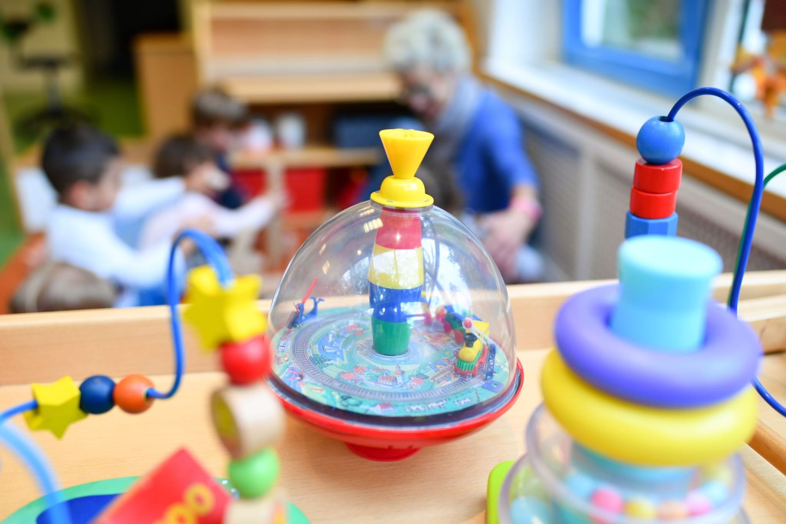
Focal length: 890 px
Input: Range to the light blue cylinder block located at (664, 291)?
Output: 0.44 m
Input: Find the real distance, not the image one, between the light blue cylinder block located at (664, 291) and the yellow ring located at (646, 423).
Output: 0.06 m
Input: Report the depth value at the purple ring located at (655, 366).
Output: 0.43 m
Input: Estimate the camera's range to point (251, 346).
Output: 0.41 m
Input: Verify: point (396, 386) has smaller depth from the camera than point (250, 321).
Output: Nope
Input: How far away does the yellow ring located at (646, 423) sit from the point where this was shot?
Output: 0.43 m
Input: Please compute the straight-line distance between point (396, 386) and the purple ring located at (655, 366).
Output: 0.21 m
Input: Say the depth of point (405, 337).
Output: 0.63 m
